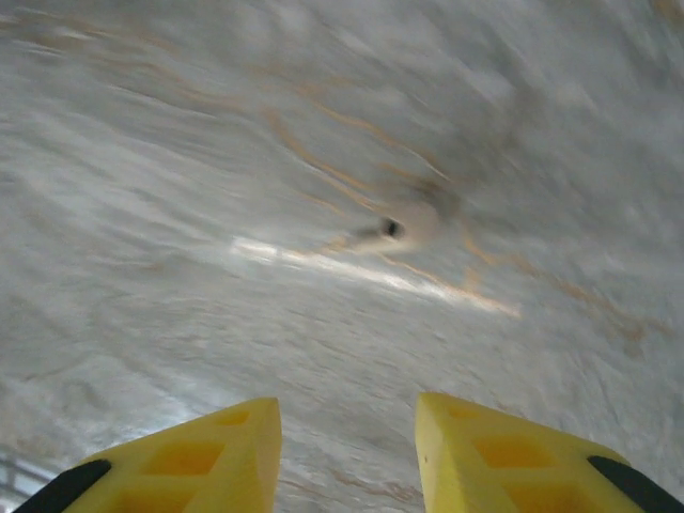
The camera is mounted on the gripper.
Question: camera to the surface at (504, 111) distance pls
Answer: It's 11 centimetres away.

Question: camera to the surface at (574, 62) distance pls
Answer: It's 11 centimetres away.

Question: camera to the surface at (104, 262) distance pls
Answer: It's 18 centimetres away.

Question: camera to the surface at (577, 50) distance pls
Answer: It's 10 centimetres away.

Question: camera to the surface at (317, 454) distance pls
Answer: It's 19 centimetres away.

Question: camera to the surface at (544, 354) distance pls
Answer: It's 14 centimetres away.

